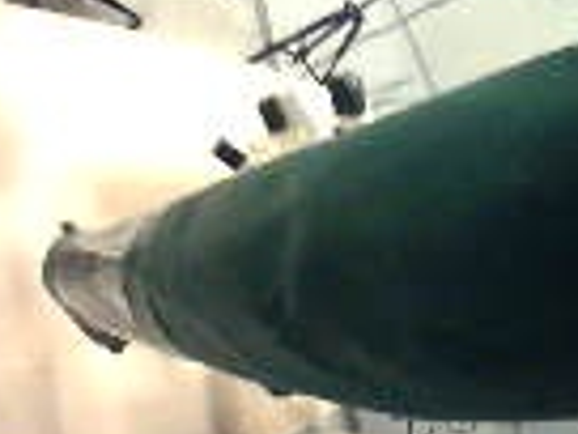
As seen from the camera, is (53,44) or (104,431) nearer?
(104,431)

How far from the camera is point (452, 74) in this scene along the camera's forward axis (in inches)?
40.36

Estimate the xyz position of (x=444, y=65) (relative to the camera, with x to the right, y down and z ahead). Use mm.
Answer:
(596, -560, 1044)

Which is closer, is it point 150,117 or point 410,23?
point 150,117

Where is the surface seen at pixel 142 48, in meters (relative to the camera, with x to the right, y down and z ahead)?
(-0.271, -0.300, 0.496)

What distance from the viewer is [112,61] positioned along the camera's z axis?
452mm

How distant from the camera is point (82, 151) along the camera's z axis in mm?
401

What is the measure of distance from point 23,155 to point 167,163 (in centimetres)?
22.0

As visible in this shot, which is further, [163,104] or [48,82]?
[163,104]

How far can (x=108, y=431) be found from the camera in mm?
340

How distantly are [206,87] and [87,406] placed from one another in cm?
56.8

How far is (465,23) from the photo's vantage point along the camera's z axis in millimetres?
946

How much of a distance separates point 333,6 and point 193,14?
766mm

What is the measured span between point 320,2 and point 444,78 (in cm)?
86.7

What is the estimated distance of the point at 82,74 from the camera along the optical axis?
414 mm

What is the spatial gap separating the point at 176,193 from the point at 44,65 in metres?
0.293

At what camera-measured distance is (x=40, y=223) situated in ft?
1.137

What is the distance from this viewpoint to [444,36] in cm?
102.3

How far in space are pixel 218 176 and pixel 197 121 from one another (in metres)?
0.111

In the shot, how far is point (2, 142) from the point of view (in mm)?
321

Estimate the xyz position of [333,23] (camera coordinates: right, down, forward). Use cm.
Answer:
(14.7, -62.2, 90.2)

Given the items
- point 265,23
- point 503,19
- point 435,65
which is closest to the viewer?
point 503,19

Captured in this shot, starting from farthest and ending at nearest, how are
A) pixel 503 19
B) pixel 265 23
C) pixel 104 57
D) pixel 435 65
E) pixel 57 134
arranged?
pixel 265 23
pixel 435 65
pixel 503 19
pixel 104 57
pixel 57 134
